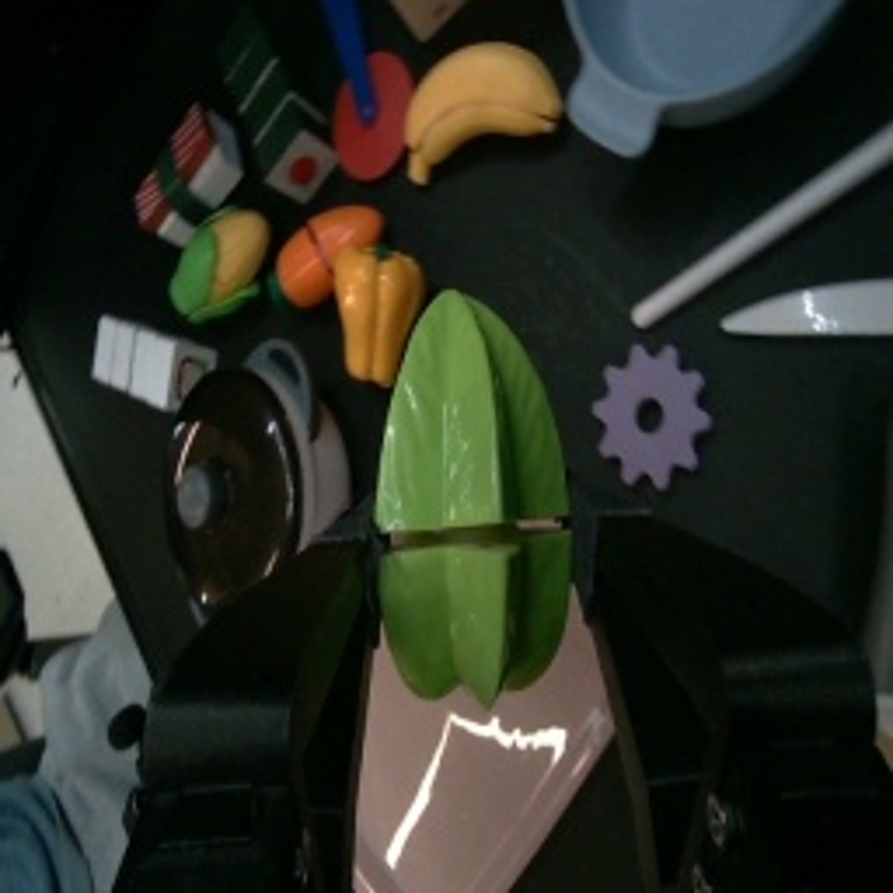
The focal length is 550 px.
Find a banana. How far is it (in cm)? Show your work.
Pixel: (486, 99)
Opposite edges: (406, 130), (548, 72)
Span in the image = √((548 - 406)² + (130 - 72)²) = 153 px
Physical span ≈ 8.3 cm
Distance from the camera = focal length · physical span / span in the image = 550 · 8.3 / 153 = 29.8 cm
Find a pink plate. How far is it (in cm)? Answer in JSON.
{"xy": [448, 797], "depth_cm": 32.0}
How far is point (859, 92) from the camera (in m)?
0.236
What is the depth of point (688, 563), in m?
0.095
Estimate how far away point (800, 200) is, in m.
0.239
